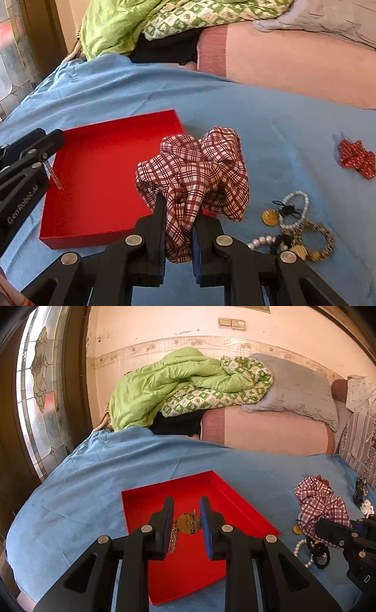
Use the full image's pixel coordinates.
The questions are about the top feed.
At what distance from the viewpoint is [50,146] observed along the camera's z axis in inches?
5.97

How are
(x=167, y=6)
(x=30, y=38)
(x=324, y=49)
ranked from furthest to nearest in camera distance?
(x=30, y=38)
(x=167, y=6)
(x=324, y=49)

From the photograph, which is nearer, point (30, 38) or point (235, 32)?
point (235, 32)

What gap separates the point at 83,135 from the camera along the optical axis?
38.6 cm

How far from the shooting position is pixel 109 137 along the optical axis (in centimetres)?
39.8

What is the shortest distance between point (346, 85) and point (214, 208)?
2.073 ft

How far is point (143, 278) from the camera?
6.3cm

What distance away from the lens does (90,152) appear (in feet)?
1.198

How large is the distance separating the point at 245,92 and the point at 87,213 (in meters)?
0.471

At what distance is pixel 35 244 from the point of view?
225 millimetres

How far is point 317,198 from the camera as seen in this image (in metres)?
0.278

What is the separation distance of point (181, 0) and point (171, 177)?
0.699m

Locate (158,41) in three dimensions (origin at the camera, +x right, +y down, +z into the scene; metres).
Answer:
(-0.096, -0.378, 0.639)

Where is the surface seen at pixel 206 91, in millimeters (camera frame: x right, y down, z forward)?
(51, -164, 538)

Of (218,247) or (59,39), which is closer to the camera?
(218,247)

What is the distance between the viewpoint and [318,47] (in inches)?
18.39

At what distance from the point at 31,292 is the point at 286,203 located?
0.313 metres
